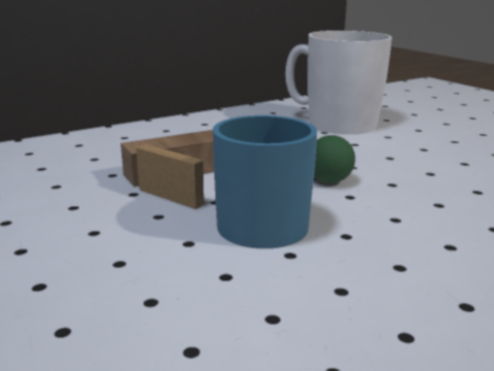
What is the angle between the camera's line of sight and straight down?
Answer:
67°
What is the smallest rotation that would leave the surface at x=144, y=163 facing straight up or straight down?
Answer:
90°
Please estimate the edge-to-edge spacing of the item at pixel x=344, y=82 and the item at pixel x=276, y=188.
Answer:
21.3 cm
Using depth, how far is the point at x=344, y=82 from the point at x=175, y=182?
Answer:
25.8 cm
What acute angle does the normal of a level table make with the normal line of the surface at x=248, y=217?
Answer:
88°
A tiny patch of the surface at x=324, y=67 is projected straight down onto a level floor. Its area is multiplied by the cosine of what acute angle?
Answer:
88°
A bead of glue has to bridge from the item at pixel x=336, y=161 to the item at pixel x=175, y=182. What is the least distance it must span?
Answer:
10.3 cm
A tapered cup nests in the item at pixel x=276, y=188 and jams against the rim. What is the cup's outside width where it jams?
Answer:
6.6 cm
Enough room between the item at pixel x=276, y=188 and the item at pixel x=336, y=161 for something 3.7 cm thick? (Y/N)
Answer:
Y
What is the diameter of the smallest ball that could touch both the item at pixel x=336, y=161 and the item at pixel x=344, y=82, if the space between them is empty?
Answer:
12.5 cm
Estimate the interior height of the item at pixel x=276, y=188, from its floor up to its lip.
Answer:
7.1 cm
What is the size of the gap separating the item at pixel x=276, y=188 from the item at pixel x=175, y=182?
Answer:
2.3 cm
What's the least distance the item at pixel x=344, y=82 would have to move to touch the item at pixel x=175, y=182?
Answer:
24.0 cm
